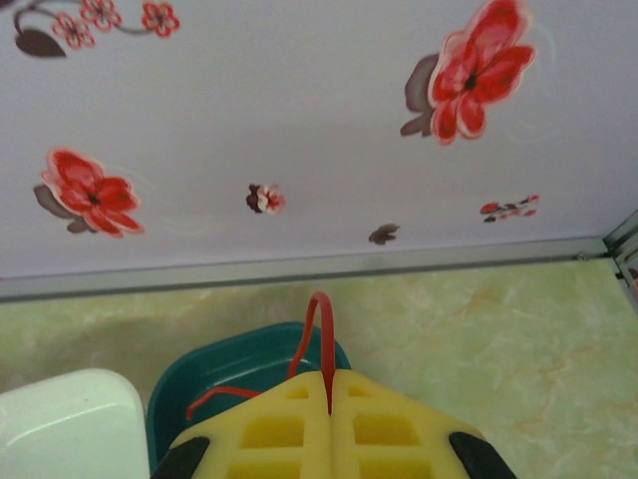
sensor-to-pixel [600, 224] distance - 46.9 centimetres
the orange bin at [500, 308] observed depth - no orange bin in view
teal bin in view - 1
